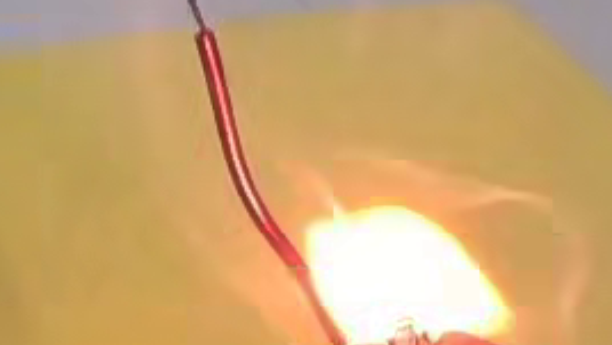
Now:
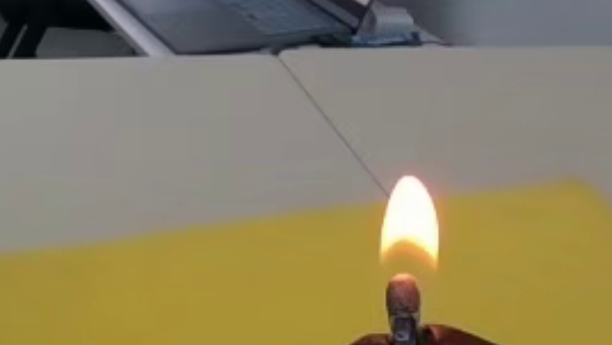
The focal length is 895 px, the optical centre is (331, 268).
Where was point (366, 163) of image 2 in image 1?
out of view
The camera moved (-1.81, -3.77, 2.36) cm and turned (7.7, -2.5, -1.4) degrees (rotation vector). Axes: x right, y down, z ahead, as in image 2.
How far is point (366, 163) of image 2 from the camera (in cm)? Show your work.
Match in image 1: out of view, so can't triangulate
Depth ≈ 54.4 cm
